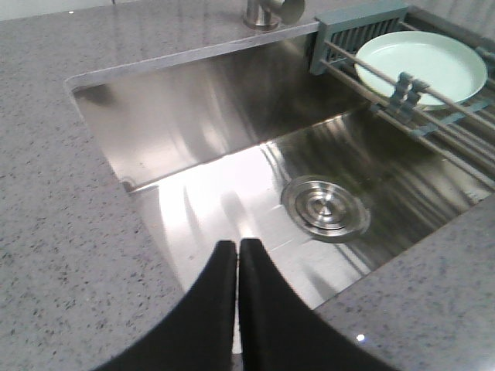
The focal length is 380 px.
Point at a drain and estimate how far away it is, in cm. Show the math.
Location: (320, 206)
Edge pixels: (287, 185), (360, 234)
Apparent size = sqrt((360 - 287)^2 + (234 - 185)^2) = 88 px
Physical size: about 13.3 cm
Distance from the camera = focal length * physical size / apparent size = 380 * 13.3 / 88 = 57.4 cm
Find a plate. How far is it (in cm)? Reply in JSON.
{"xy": [435, 58], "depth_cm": 62.3}
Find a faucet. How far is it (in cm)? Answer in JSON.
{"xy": [264, 15], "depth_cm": 54.7}
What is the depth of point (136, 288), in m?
0.256
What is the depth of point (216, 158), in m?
0.647
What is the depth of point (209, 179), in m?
0.613
